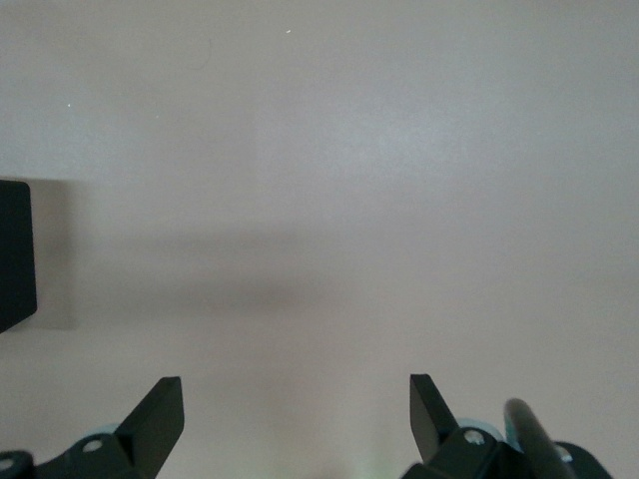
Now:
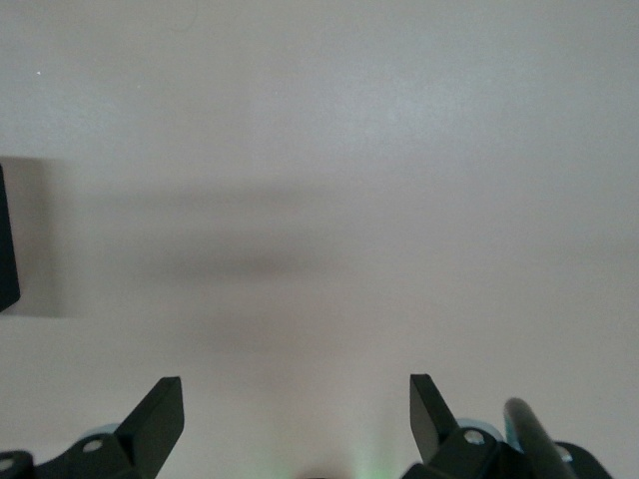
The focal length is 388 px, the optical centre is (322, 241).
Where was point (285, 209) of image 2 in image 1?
[286, 225]
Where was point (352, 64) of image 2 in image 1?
[347, 97]
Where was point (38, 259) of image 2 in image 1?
[56, 274]
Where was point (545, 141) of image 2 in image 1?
[521, 163]
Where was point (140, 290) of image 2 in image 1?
[149, 303]
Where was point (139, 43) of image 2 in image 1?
[159, 79]
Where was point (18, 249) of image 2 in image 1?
[38, 264]
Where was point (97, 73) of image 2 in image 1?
[120, 105]
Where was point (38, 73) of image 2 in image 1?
[68, 105]
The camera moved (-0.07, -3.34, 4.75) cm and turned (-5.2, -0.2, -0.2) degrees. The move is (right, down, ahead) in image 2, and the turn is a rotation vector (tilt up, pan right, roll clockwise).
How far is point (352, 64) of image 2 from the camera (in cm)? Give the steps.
Match in image 1: (347, 97)
Lens distortion: small
Without the rotation = (347, 97) rotated by (5.2, 0.2, 0.2) degrees = (350, 55)
Disparity in y = 55 − 64 = -9 px, too small to triangulate
Depth by eye ≈ 51.7 cm
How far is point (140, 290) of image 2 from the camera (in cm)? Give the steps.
Match in image 1: (149, 303)
Lens distortion: small
Without the rotation = (149, 303) rotated by (5.2, 0.2, 0.2) degrees = (152, 267)
Disparity in y = 267 − 290 = -23 px
Pixels from centre = 267 − 241 = 26 px
Depth = (focal length × move down − pixels from centre × move ahead) ÷ disparity = (388 × (-3.34) − 26 × 4.75) ÷ (-23) = (-1295.92 − 123.5) ÷ (-23) = -1419.42 ÷ (-23) = 61.7 cm
